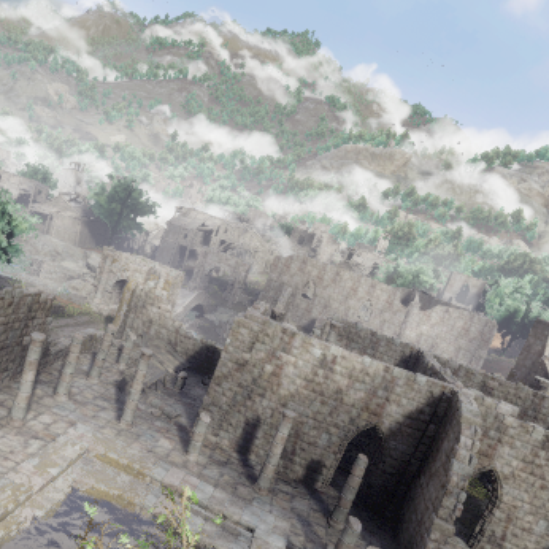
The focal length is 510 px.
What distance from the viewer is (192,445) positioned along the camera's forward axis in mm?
22241

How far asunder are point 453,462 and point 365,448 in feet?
41.7

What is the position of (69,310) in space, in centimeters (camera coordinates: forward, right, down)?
(4288, -1821, 326)

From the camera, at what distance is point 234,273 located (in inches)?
2897

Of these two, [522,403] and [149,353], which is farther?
[522,403]

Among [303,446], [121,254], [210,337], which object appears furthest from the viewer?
[210,337]

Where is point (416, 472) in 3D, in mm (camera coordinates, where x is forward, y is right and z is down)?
(23412, 6355, 9083)

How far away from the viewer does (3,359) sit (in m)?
21.8

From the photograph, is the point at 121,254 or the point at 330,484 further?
the point at 121,254

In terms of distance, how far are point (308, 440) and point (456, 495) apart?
7530 millimetres

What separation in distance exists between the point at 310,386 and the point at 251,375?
2876 mm

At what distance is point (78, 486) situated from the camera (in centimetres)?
1777

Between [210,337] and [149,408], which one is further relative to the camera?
[210,337]

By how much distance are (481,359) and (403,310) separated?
1135 cm

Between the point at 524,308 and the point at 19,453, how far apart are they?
8143 centimetres

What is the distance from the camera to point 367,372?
24.1 meters

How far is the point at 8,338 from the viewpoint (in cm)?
2165

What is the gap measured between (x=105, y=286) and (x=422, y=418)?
31908 millimetres

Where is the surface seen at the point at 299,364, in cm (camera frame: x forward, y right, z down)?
(2446, 110, 441)

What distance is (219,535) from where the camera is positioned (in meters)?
18.2

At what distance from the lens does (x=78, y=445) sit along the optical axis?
19416 millimetres

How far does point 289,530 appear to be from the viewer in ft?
65.2

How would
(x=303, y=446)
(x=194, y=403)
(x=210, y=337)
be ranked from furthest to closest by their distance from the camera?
1. (x=210, y=337)
2. (x=194, y=403)
3. (x=303, y=446)
